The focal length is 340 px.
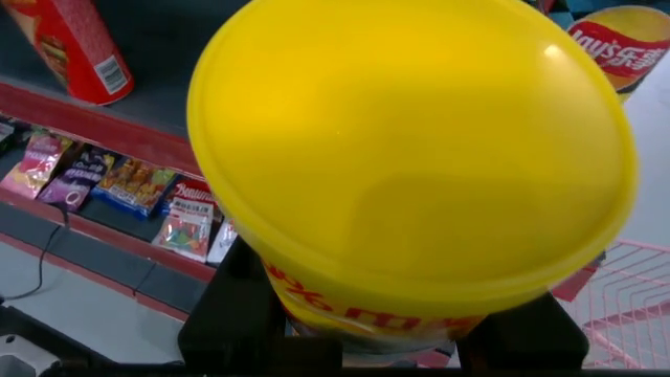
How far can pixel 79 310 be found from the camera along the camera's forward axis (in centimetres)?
109.9

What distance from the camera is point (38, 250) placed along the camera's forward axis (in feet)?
3.708

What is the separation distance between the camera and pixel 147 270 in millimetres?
1098

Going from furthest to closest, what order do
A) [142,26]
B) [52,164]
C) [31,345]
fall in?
[52,164] > [142,26] > [31,345]

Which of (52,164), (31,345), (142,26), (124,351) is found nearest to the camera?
(31,345)

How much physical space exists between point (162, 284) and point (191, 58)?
0.875m

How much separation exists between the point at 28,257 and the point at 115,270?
1.150 ft

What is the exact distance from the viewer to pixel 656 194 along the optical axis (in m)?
1.478

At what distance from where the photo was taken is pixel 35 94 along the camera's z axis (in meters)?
0.384

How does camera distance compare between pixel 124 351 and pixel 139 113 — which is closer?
pixel 139 113

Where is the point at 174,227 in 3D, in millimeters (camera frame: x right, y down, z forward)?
(-327, 76, 720)

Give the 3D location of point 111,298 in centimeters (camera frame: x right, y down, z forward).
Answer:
(-70.7, 34.6, 111.1)

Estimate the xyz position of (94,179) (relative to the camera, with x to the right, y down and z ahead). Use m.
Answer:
(-0.548, -0.029, 0.798)

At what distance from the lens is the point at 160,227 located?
0.737m

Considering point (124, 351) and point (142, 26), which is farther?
point (124, 351)

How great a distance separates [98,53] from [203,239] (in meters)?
0.447

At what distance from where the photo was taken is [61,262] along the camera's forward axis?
3.699ft

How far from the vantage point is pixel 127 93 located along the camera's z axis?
37.3 centimetres

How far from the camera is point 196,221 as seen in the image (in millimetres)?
717

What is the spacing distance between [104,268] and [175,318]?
281 millimetres

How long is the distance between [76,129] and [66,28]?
0.123m

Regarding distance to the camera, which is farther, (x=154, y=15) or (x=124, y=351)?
(x=124, y=351)

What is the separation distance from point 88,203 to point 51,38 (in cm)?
58.4
